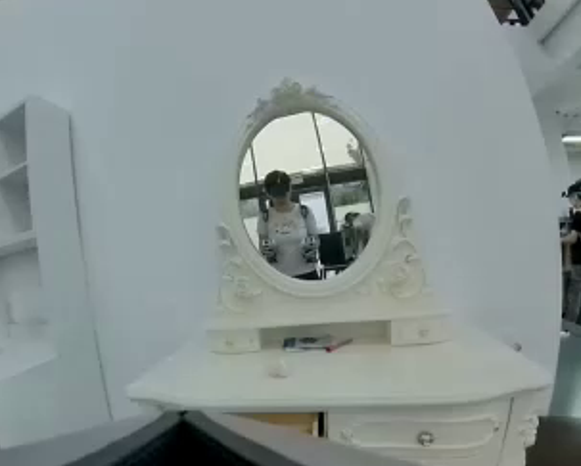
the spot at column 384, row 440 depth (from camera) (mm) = 547
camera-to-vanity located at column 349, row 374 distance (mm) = 666
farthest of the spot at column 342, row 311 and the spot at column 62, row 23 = spot at column 62, row 23
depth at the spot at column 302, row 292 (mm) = 956
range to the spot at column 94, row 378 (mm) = 1005
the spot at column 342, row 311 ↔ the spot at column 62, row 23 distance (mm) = 1991
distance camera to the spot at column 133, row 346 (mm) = 1050
